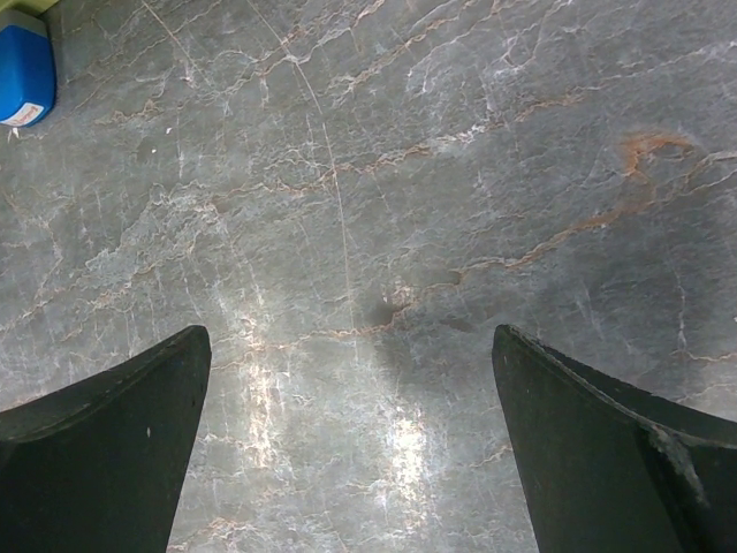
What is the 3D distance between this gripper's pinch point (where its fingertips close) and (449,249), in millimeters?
51

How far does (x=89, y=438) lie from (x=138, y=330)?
0.594ft

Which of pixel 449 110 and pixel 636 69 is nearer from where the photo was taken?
pixel 636 69

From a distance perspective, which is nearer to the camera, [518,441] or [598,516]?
[598,516]

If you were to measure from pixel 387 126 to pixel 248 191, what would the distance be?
6.9 centimetres

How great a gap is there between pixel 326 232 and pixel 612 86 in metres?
0.110

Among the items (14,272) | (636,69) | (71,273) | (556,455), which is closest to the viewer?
(556,455)

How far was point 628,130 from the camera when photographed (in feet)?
0.499

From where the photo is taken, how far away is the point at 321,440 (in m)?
0.201

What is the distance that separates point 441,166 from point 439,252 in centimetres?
3.1

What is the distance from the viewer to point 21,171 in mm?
291

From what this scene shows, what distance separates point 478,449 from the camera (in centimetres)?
17.3

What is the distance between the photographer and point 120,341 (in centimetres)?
25.4

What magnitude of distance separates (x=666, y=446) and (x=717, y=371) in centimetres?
9.6

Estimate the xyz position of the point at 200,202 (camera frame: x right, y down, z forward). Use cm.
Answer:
(-7.7, -3.4, 22.8)

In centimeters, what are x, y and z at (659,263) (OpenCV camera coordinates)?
(8.6, -0.4, 14.9)

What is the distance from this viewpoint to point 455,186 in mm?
176

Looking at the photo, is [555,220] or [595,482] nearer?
[595,482]

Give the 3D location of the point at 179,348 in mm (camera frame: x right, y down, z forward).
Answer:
(-47, 18, 121)

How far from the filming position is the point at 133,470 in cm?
9.6

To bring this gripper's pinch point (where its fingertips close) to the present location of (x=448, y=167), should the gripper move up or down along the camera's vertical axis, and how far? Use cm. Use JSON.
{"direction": "up", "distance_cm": 5.6}

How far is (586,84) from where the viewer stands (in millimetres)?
157

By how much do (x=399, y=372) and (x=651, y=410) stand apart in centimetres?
10.9

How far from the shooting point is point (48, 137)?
279mm

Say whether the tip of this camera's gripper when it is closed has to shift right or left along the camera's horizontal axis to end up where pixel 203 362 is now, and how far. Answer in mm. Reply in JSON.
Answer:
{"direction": "left", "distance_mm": 42}

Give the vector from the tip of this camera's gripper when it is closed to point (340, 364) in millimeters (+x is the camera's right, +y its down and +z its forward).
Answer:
(-6, 17, 47)

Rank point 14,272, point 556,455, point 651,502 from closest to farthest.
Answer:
point 651,502 → point 556,455 → point 14,272
